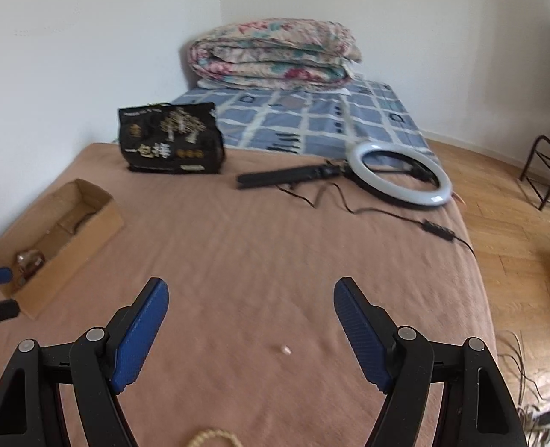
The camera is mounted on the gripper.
(1) Estimate the true distance between point (364, 387) and point (404, 75).
A. 2872 millimeters B. 1567 millimeters
Solution: B
(2) What is the direct line distance between point (474, 257) and point (457, 159)?
A. 1250 millimeters B. 2127 millimeters
Solution: A
(3) How far back from the lens is point (51, 252)?
A. 201 millimeters B. 593 millimeters C. 346 millimeters
Solution: C
(4) For this image, determine the depth of point (455, 66).
A. 2994 millimeters B. 1790 millimeters C. 1070 millimeters
Solution: C
(5) which one closer to camera, point (364, 387) or point (205, 220)?
A. point (205, 220) B. point (364, 387)
Solution: B
(6) Which is further off, point (474, 257) or point (457, 159)?
A. point (474, 257) B. point (457, 159)
Solution: B
(7) need distance point (51, 252) to point (455, 66)
A. 3988 millimeters B. 17261 millimeters C. 1917 millimeters D. 8297 millimeters
Solution: C
(8) What's the camera depth reading for point (404, 75)?
A. 4052 millimeters B. 669 millimeters C. 2223 millimeters D. 1219 millimeters
Solution: D
